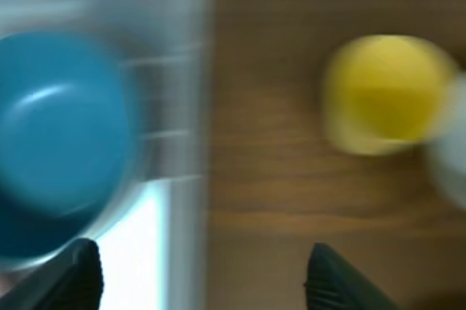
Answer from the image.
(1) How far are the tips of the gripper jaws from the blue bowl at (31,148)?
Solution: about 30.3cm
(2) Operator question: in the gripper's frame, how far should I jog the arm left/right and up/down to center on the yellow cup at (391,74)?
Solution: right by 14.3cm; down by 3.1cm
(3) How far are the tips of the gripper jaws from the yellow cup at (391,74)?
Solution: about 27.7cm
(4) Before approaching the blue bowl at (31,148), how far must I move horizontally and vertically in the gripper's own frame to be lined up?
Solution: left by 14.3cm; down by 10.2cm
